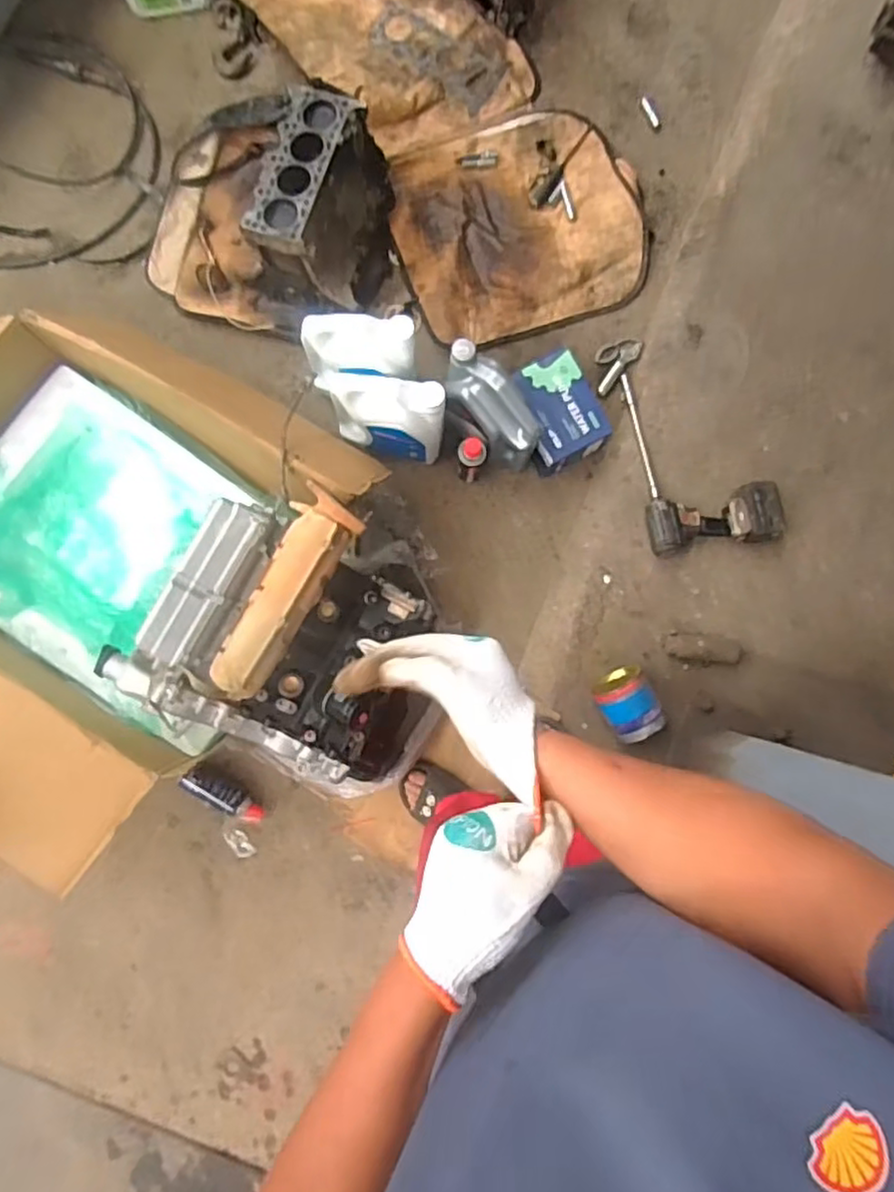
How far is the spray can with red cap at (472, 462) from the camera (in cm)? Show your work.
Opposite edges: (471, 435), (471, 482)
True size across the view ≈ 10.1 cm
Size in pixels = 482 − 435 = 47 px
Focal length ≈ 660 px
Distance = focal length × true size ÷ size in pixels = 660 × 10.1 ÷ 47 = 141.8 cm
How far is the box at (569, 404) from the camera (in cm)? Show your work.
Opposite edges: (536, 359), (581, 459)
True size across the view ≈ 24.2 cm
Size in pixels = √((581 − 536)² + (459 − 359)²) = 110 px
Distance = focal length × true size ÷ size in pixels = 660 × 24.2 ÷ 110 = 145.2 cm
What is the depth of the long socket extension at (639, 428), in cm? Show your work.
Opposite edges: (622, 374), (656, 499)
True size across the view ≈ 29.3 cm
Size in pixels = √((656 − 622)² + (499 − 374)²) = 130 px
Distance = focal length × true size ÷ size in pixels = 660 × 29.3 ÷ 130 = 148.8 cm
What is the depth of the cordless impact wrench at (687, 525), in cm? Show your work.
Opposite edges: (647, 529), (784, 509)
True size across the view ≈ 29.9 cm
Size in pixels = √((784 − 647)² + (529 − 509)²) = 138 px
Distance = focal length × true size ÷ size in pixels = 660 × 29.9 ÷ 138 = 143.0 cm
